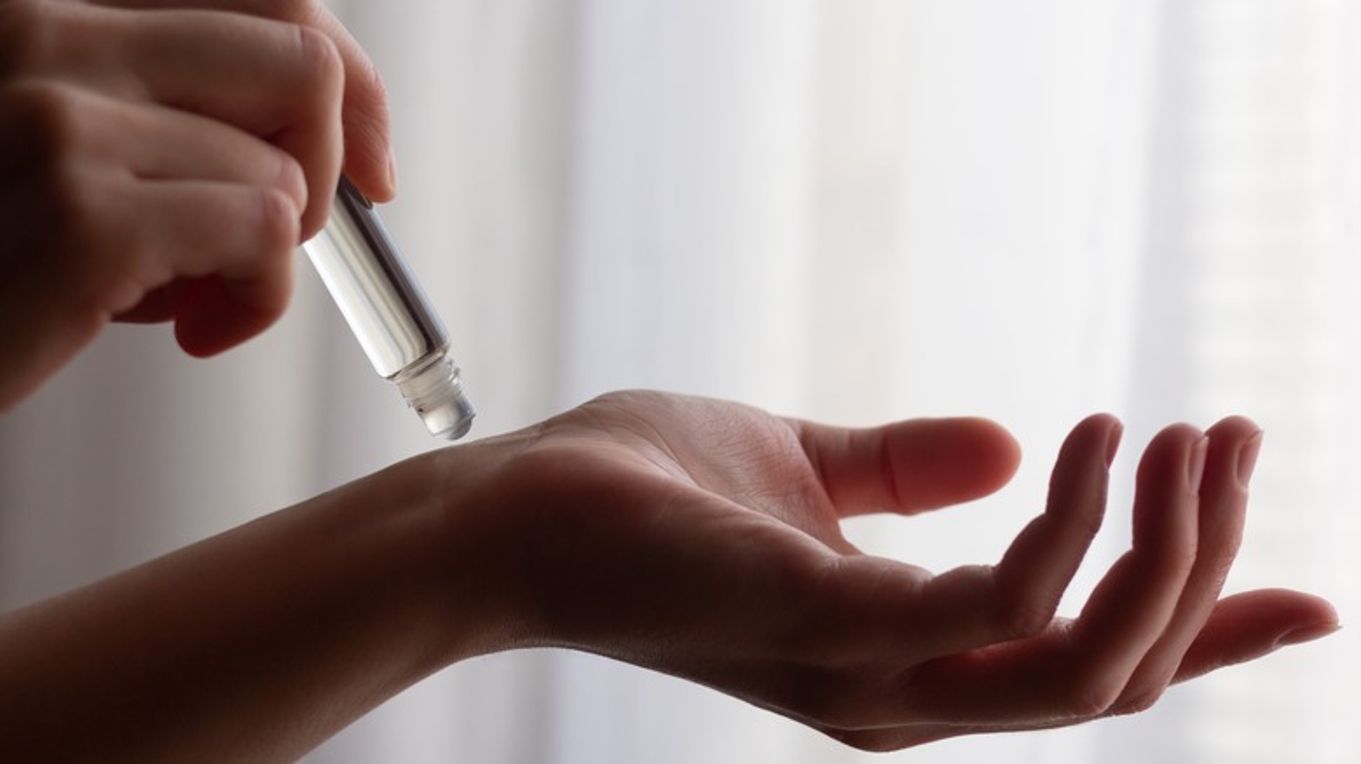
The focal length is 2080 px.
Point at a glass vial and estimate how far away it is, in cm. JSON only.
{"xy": [391, 313], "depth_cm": 43.1}
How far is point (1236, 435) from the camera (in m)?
0.345
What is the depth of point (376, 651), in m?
0.418
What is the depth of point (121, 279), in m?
0.333
